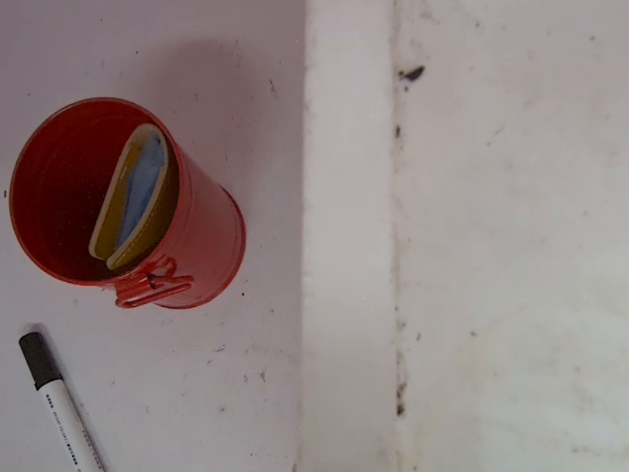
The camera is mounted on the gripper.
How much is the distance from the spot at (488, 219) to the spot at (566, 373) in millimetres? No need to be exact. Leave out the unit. 38
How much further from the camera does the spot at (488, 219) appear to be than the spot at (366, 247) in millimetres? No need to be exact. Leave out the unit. 36
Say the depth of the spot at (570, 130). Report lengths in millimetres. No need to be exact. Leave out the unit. 124
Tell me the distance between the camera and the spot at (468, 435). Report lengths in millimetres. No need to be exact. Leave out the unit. 115
